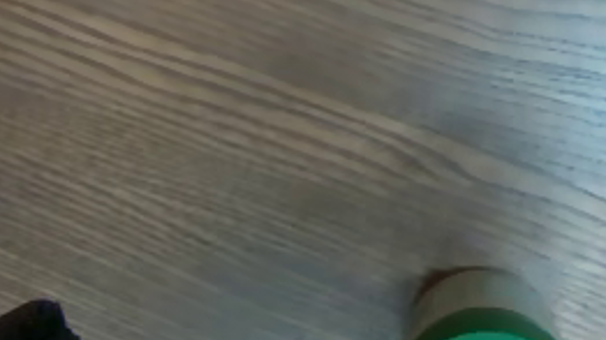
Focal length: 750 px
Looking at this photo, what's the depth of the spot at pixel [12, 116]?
roughly 14 inches
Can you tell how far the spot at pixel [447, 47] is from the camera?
roughly 12 inches
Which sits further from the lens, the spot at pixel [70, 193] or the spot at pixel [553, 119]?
the spot at pixel [70, 193]
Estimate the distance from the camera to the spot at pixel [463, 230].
roughly 13 inches
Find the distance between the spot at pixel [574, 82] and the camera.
roughly 12 inches
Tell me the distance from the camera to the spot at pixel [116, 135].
roughly 14 inches
